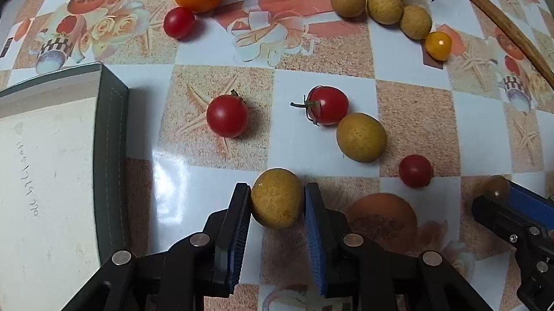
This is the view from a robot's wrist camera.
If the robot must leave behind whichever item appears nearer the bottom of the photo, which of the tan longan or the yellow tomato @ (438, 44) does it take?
the yellow tomato

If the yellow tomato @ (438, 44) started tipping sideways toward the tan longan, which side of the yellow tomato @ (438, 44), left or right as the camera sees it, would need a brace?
left

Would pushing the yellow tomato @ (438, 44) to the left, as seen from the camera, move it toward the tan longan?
yes

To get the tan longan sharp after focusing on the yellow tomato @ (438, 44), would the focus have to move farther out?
no

